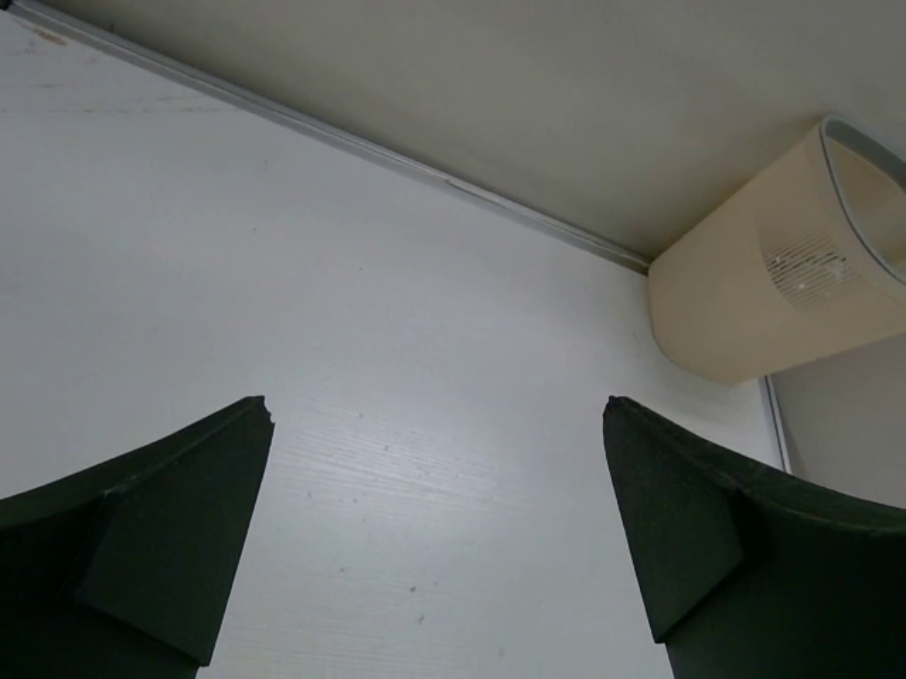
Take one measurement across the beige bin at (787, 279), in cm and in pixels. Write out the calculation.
Physical size ~ 23.9 cm
Edges: (734, 196), (857, 344)
Size in pixels = sqrt((857 - 734)**2 + (344 - 196)**2) = 192 px
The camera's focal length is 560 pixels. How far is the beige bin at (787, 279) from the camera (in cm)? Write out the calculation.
Distance = focal length * physical size / size in pixels = 560 * 23.9 / 192 = 69.7 cm
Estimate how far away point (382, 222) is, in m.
0.67
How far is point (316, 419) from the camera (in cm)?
53.9
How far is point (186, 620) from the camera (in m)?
0.10
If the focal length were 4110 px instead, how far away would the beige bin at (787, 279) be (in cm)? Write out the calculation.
Distance = focal length * physical size / size in pixels = 4110 * 23.9 / 192 = 511.6 cm
